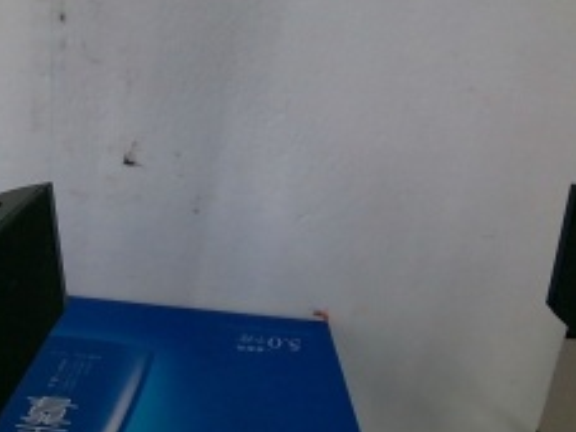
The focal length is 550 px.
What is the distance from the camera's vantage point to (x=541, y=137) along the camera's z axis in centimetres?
29.5

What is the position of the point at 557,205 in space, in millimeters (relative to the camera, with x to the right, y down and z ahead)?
(147, -6, 307)

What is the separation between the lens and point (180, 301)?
0.30 meters

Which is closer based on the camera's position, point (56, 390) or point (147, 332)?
point (56, 390)

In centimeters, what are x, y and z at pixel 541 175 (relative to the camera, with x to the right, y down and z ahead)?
(13.6, -2.2, 30.1)

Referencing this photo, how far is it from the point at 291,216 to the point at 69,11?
15.0cm

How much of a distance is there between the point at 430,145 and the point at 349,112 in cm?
4.7

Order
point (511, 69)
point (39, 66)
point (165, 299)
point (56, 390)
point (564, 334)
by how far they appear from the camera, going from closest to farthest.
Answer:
point (56, 390)
point (39, 66)
point (511, 69)
point (165, 299)
point (564, 334)

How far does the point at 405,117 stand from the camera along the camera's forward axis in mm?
284

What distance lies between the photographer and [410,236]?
0.30m

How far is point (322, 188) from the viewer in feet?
0.96

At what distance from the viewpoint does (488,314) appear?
0.33 m

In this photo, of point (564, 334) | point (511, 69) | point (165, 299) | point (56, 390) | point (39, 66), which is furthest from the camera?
point (564, 334)

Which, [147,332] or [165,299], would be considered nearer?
[147,332]

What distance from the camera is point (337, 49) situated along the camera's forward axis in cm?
27.0

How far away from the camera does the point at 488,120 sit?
289 mm

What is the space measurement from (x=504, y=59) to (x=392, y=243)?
111 millimetres

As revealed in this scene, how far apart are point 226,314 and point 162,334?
4.1 centimetres

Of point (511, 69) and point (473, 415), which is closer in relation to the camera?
point (511, 69)

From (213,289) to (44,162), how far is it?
112 mm

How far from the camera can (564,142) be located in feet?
0.97

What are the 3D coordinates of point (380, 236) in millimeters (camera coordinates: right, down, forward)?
(50, 11, 303)

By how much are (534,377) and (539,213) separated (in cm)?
10.5
